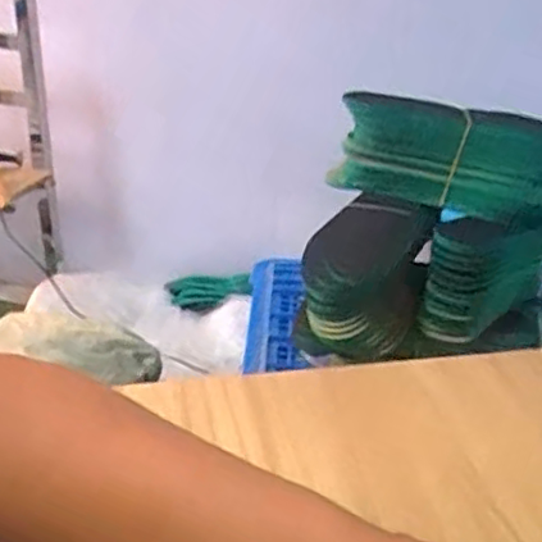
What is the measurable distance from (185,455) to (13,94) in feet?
4.760

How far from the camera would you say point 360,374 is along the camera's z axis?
0.448m

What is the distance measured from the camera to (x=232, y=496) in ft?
0.777

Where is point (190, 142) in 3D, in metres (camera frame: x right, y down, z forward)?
(-0.178, -0.284, 1.698)

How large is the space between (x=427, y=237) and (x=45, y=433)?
1.939 feet

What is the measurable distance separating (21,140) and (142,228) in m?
0.427

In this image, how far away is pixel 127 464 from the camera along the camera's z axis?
26.4 cm

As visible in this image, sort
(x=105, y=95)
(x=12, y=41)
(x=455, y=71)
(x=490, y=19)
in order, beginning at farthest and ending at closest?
(x=105, y=95)
(x=12, y=41)
(x=455, y=71)
(x=490, y=19)

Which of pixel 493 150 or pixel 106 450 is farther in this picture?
pixel 493 150

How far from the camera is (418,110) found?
2.539ft

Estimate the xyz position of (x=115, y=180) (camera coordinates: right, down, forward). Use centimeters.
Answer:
(-38.2, -22.2, 188.8)

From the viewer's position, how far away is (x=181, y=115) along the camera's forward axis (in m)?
1.659

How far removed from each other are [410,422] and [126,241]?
5.331 feet

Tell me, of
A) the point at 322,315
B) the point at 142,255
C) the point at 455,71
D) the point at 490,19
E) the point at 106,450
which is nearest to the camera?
the point at 106,450

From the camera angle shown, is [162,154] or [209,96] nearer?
[209,96]

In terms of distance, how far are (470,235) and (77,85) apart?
1.246 m

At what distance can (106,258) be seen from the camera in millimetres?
2024

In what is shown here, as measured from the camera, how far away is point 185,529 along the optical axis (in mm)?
241

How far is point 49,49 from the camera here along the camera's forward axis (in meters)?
1.749

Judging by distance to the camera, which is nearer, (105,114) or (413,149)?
(413,149)

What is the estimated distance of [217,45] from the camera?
145.3 centimetres

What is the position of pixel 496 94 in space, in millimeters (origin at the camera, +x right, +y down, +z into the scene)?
(336, -263, 1105)

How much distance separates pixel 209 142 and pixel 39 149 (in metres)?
0.352
